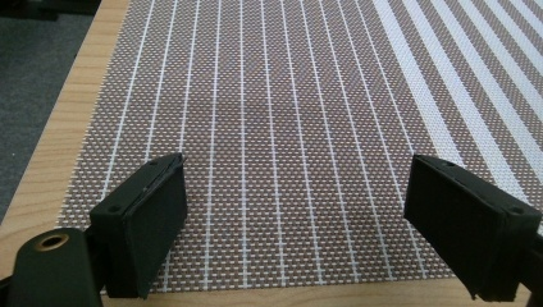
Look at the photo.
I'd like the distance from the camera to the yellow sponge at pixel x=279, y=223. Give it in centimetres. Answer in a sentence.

No yellow sponge in view, so I can't say.

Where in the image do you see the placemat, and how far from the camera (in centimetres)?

x=288, y=115, 12.8cm

